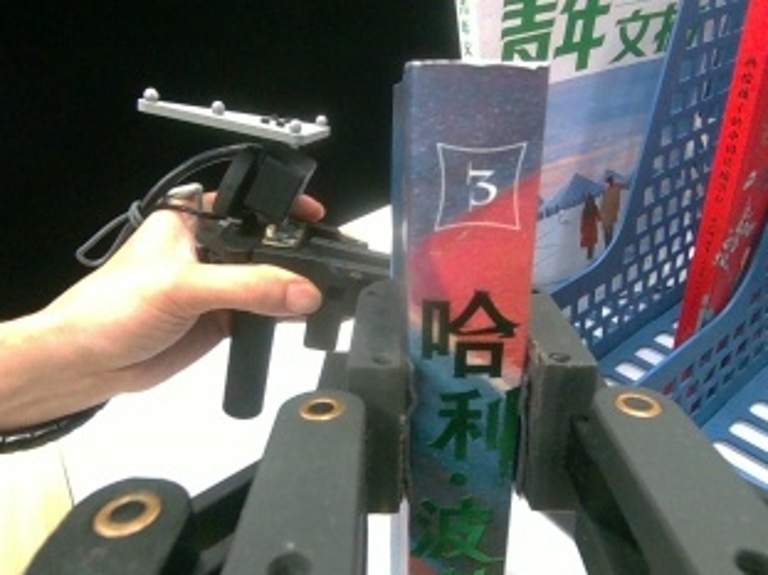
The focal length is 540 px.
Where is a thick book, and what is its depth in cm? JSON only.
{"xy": [455, 235], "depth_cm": 7.4}
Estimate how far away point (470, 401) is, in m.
0.081
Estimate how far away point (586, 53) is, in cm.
35.1
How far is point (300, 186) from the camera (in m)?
0.251
